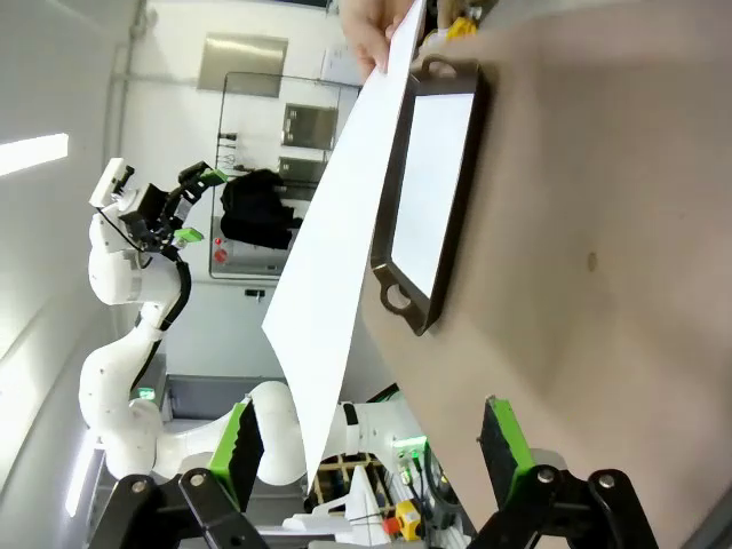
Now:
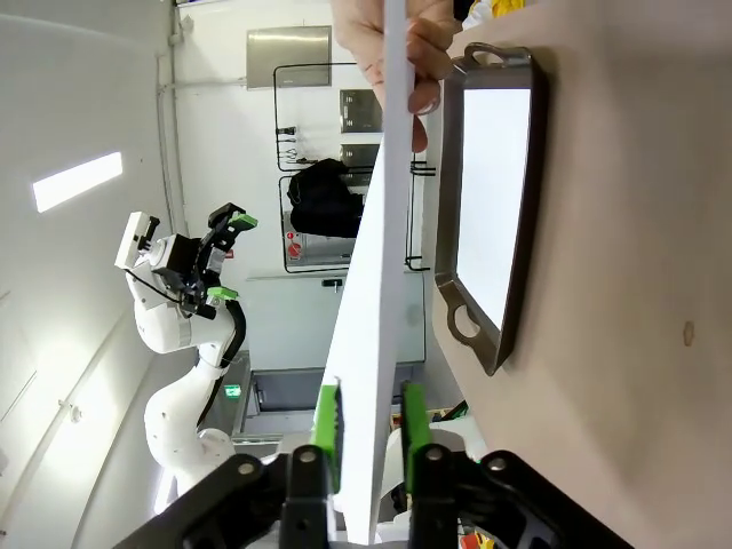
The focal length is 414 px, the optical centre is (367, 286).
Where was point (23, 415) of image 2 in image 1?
out of view
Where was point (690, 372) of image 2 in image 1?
[592, 290]
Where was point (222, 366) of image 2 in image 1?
[163, 328]
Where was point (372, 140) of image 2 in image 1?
[309, 155]
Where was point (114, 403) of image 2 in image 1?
[34, 387]
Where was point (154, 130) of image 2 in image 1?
[102, 119]
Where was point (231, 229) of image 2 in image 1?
[201, 184]
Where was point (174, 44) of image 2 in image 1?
[135, 35]
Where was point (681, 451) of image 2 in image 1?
[591, 356]
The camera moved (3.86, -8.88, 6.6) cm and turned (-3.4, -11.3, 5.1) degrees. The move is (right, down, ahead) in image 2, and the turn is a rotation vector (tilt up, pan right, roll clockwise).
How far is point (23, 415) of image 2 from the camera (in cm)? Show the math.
In image 1: out of view, so can't triangulate
Estimated depth ≈ 155.7 cm
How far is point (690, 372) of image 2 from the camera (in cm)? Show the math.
In image 1: (592, 290)
Lens distortion: too large to triangulate
Estimated depth ≈ 20.4 cm
